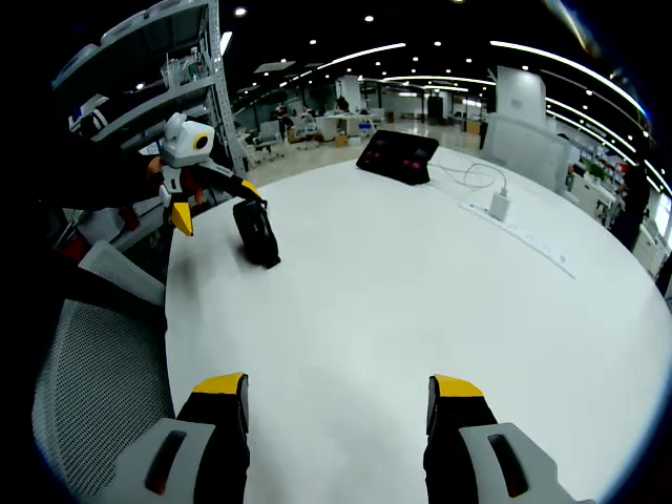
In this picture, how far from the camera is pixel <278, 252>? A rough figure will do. 34 cm
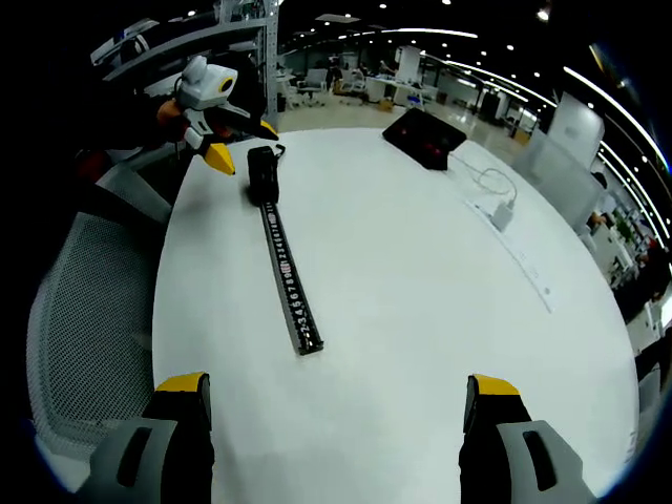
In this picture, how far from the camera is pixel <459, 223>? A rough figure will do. 35 cm
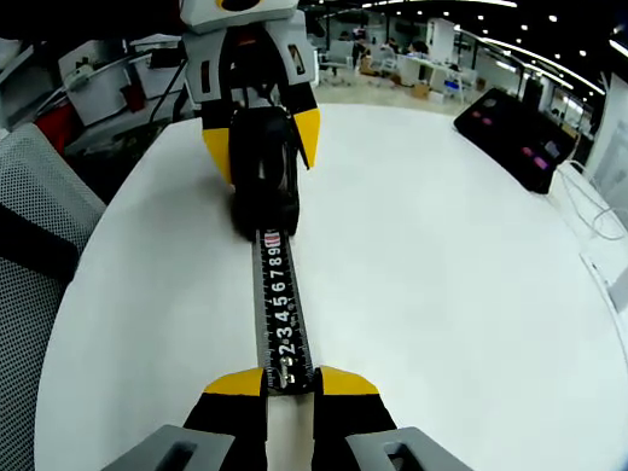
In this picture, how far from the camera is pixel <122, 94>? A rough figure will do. 82 cm
